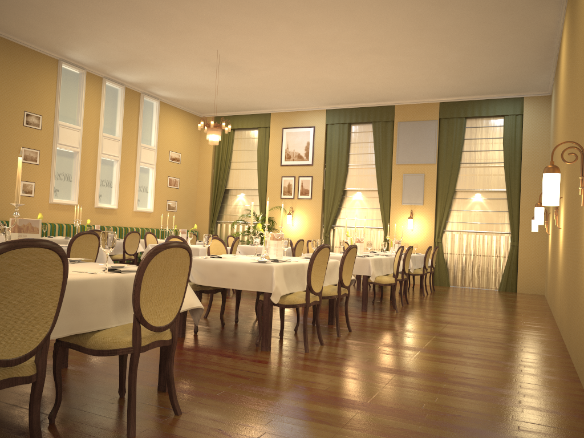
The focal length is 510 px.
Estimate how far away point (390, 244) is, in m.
10.53
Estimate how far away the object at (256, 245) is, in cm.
578.2
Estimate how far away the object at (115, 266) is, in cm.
311.9
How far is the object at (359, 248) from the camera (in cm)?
812.2
